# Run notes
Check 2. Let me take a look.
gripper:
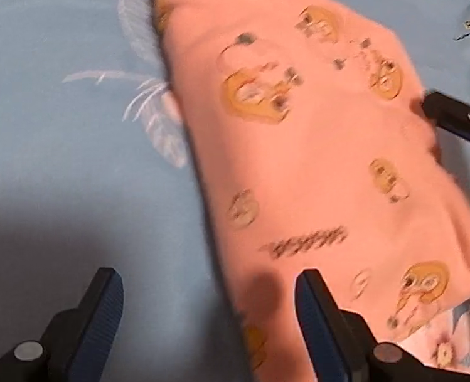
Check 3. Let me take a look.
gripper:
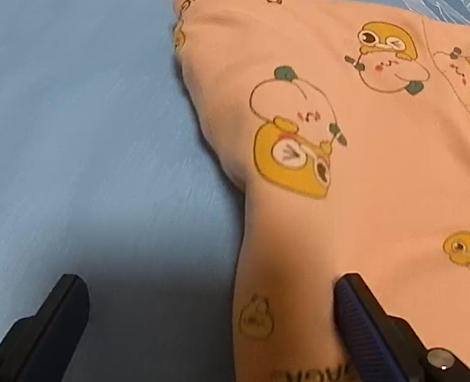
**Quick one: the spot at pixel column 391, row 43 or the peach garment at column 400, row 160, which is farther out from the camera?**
spot at pixel column 391, row 43

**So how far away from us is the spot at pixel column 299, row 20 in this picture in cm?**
15.3

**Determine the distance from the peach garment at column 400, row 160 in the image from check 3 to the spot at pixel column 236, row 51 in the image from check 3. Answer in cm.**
7.6

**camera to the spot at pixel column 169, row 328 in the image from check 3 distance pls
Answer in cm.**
12.1

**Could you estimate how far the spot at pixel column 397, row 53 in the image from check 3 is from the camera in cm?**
16.4

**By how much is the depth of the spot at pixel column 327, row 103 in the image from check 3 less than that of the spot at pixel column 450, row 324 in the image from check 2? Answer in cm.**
8.5

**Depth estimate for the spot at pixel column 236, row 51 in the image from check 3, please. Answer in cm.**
13.6

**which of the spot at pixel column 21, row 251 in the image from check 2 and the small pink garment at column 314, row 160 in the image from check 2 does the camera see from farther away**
small pink garment at column 314, row 160 in the image from check 2

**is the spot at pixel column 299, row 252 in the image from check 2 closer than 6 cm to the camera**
Nope

